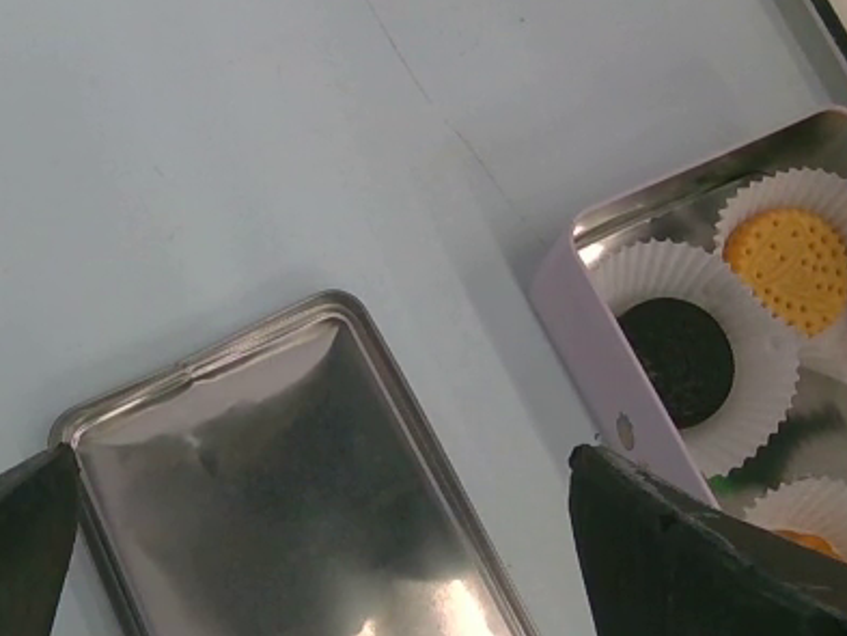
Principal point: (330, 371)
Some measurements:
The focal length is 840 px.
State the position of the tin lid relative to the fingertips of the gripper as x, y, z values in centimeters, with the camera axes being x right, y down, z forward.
(0.7, 5.9, 12.9)
